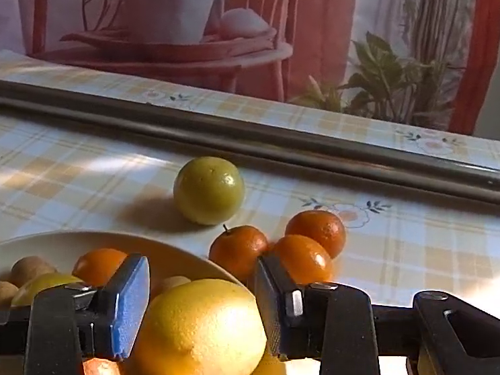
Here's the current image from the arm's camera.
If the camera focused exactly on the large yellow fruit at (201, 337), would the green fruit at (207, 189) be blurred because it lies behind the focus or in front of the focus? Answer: Behind the focus.
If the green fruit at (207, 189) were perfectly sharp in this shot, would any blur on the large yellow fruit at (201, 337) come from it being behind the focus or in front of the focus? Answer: In front of the focus.
